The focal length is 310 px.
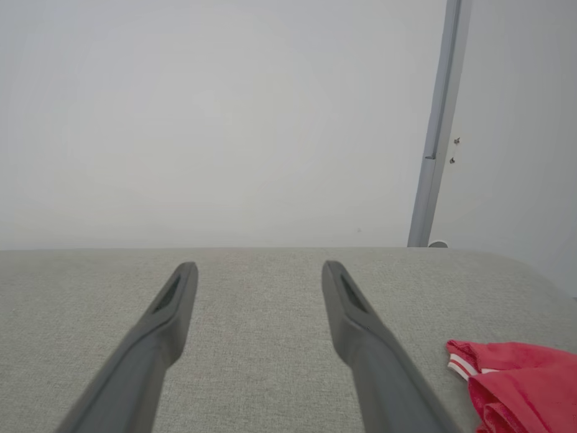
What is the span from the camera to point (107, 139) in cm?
56.4

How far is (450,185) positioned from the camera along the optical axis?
68.4cm

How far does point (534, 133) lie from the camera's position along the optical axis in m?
0.65

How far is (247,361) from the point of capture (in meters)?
0.28

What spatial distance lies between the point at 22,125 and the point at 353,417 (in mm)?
718

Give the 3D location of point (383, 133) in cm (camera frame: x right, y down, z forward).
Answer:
(17.2, -15.2, 59.0)

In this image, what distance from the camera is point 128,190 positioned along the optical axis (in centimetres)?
60.7

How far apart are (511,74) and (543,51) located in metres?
0.06

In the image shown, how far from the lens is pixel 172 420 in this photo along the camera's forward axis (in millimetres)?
229

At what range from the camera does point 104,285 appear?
1.248ft

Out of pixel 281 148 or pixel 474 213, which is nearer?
pixel 281 148

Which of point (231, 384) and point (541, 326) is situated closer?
point (231, 384)

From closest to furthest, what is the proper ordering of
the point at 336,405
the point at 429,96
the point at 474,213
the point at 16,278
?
the point at 336,405 < the point at 16,278 < the point at 429,96 < the point at 474,213

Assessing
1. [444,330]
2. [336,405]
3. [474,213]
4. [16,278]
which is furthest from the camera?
[474,213]

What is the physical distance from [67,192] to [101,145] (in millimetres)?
135

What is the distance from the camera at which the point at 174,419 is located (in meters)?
0.23

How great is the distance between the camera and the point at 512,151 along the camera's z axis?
0.66m

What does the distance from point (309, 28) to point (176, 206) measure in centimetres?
41.0

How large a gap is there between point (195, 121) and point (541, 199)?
735mm

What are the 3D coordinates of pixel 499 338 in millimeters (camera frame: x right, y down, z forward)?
(202, 118, 319)

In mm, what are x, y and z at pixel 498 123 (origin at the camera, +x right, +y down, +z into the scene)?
(402, -179, 638)

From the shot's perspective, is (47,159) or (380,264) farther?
(47,159)

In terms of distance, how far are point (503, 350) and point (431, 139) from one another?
16.63 inches
